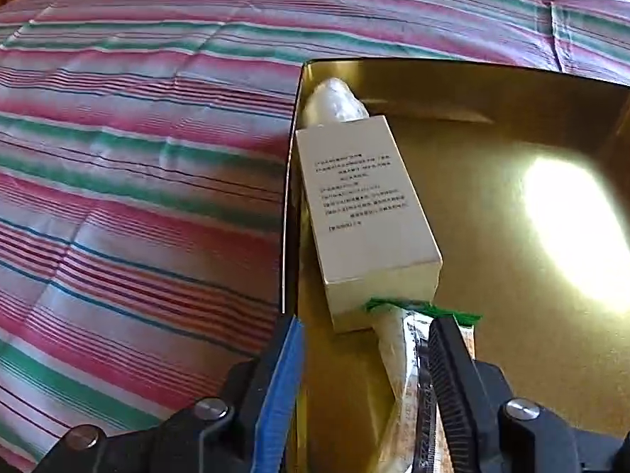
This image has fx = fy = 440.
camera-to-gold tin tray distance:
0.25 metres.
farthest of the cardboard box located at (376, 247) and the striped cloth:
The striped cloth.
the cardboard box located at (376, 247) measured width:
0.05 metres.
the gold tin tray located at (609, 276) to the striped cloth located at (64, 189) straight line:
0.38 metres.
